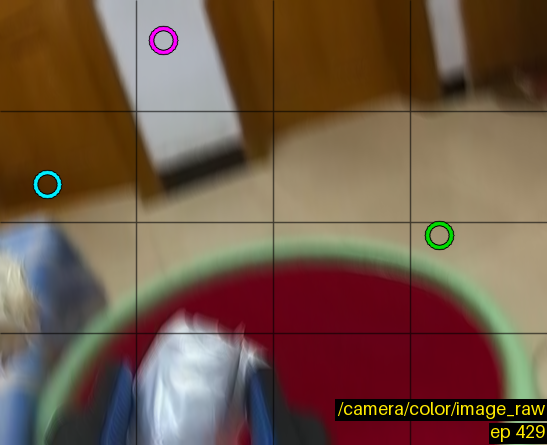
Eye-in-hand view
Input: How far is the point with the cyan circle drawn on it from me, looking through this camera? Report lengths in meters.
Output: I'd say 2.00 m.
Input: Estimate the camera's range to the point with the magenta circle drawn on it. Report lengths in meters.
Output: 1.58 m or so.
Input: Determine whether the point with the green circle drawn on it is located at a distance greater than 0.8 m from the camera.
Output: yes
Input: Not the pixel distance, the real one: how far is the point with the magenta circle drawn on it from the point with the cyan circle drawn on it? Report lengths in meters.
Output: approx 0.91 m
